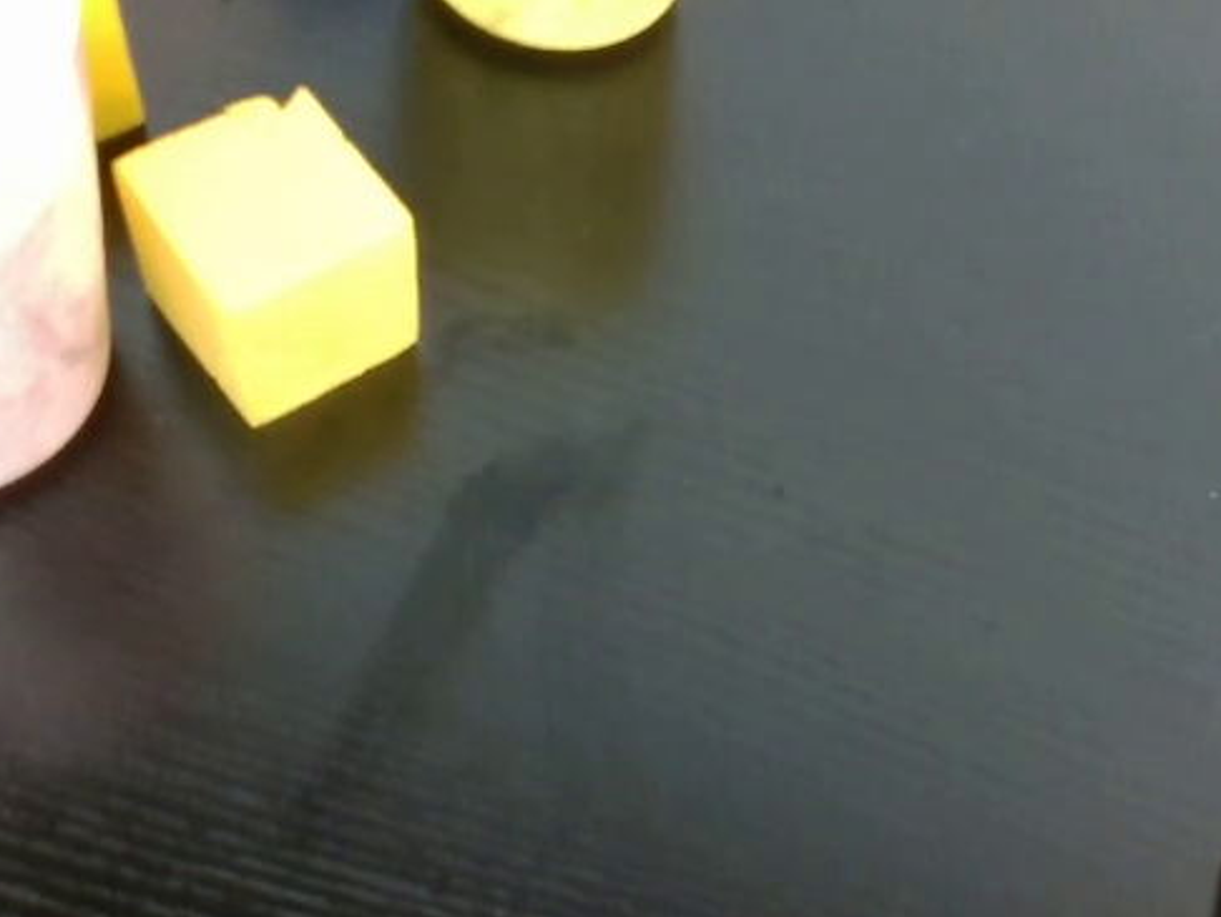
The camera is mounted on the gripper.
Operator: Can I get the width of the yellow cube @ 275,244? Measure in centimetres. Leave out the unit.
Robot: 4.9
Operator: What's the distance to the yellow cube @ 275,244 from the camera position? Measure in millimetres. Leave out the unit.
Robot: 262
